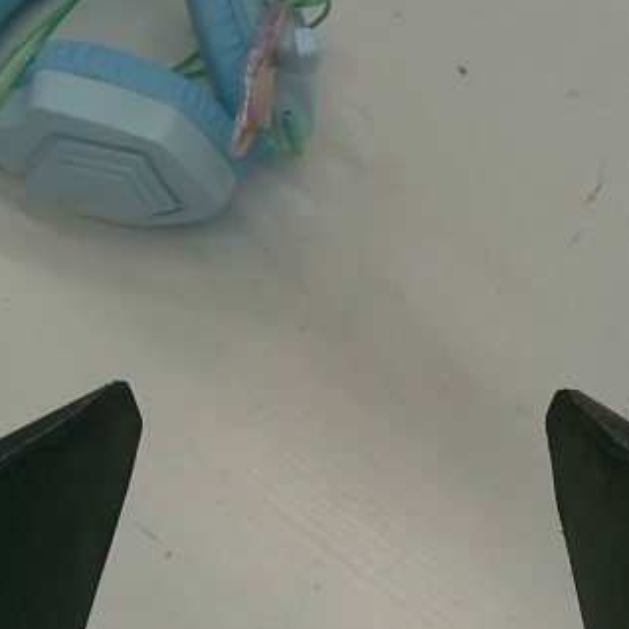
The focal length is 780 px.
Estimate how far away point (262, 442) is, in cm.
39.2
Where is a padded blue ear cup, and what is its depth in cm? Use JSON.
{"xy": [107, 64], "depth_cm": 33.2}
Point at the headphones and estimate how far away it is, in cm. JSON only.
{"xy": [111, 133], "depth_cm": 32.8}
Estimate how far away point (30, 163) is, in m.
0.356
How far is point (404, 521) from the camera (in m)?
0.391
